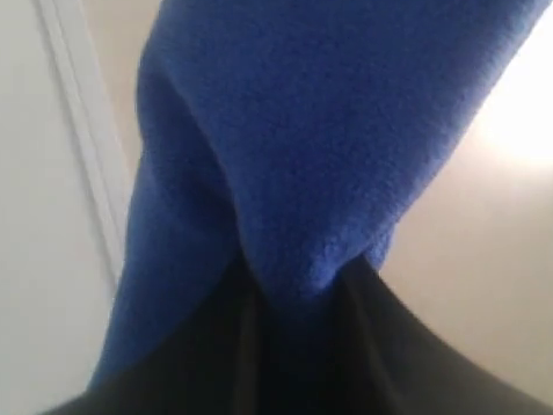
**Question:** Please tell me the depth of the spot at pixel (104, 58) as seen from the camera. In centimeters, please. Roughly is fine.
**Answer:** About 23 centimeters.

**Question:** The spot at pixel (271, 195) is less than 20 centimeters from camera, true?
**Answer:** yes

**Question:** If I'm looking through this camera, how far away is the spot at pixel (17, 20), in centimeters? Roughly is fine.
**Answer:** Somewhere near 21 centimeters.

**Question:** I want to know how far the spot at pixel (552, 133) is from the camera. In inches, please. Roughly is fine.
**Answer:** It's roughly 17 inches from the lens.

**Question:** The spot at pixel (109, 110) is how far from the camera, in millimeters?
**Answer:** 227 millimeters.

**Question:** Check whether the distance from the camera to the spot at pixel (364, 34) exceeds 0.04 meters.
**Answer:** yes

